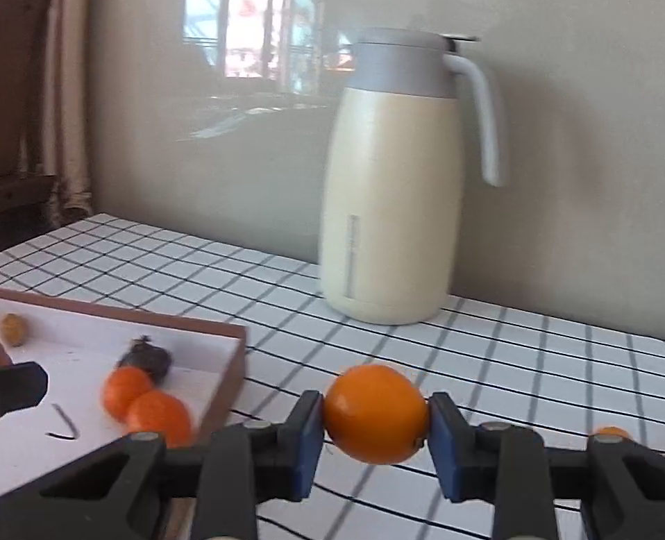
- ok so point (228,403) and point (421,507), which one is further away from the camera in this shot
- Point (228,403) is farther.
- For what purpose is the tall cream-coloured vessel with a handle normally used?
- It is normally used for holding and pouring drinks or other liquids.
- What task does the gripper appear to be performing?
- It appears to be picking up or moving a round orange fruit.
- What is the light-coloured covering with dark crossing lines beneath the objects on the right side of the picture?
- A checked tablecloth or table covering.
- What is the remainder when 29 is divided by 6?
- The remainder is 5.
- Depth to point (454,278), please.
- The camera is 58.9 centimeters from point (454,278).
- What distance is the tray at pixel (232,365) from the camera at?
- About 35.0 centimeters.
